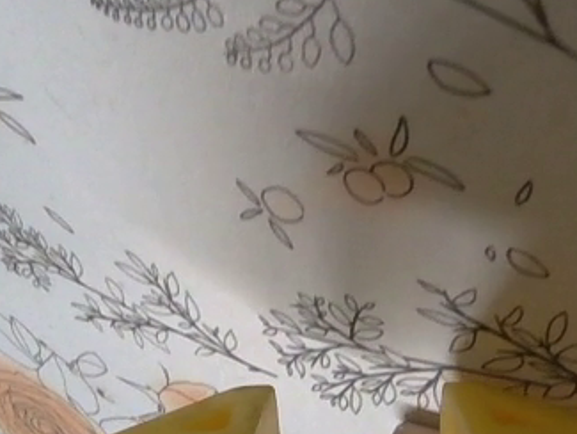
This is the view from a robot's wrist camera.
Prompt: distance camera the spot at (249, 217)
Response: It's about 9.4 cm away.

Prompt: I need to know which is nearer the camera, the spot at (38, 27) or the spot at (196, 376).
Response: Should be the spot at (38, 27).

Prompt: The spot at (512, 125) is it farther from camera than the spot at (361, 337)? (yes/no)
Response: No.

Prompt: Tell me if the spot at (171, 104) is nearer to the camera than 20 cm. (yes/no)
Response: Yes.

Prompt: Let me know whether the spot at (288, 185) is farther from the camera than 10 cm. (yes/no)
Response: No.

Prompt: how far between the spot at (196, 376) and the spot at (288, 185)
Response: About 5.2 cm apart.

